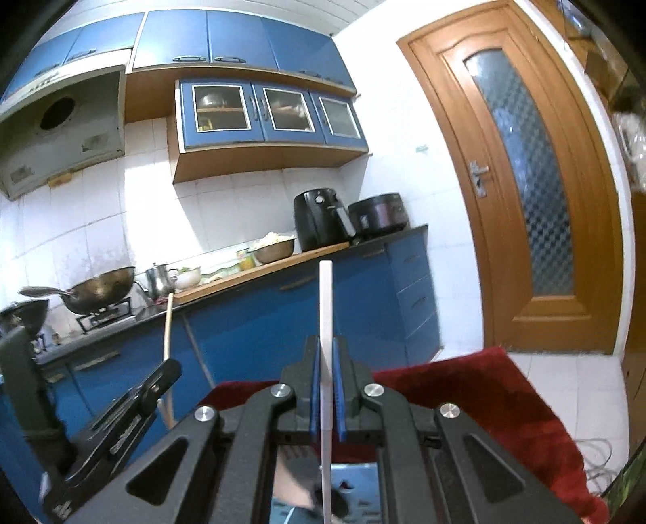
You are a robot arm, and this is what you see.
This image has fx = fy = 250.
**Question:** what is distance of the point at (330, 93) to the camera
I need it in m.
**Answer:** 1.19 meters

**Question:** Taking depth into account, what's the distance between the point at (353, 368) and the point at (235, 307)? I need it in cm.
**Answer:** 61 centimeters

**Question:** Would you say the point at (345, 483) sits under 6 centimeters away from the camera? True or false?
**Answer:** false

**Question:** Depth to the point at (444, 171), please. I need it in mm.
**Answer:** 1093 millimeters

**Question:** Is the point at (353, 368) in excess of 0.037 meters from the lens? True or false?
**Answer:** true

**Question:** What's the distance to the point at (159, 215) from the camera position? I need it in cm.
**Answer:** 92 centimeters

